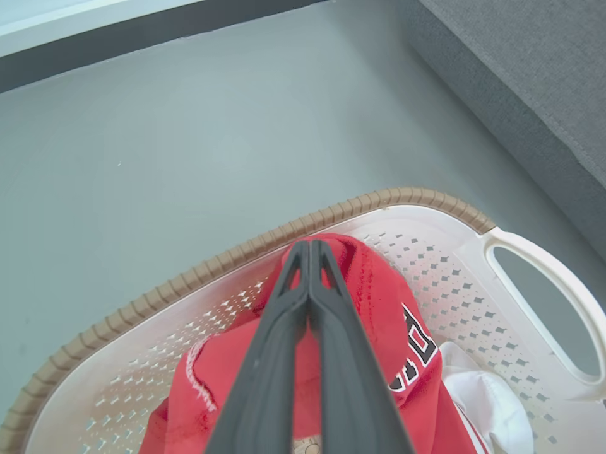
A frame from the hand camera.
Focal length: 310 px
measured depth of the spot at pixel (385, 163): 401 millimeters
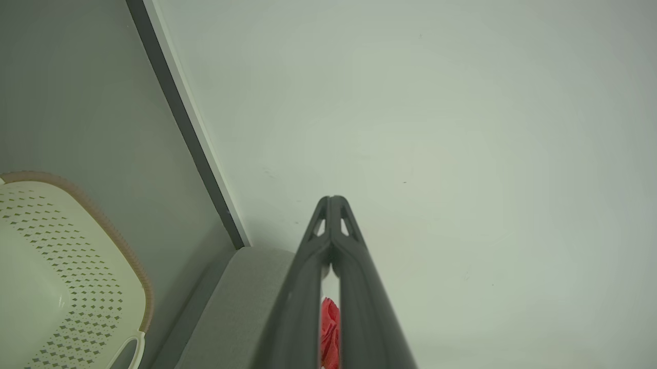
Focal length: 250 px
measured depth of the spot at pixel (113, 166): 480 millimeters
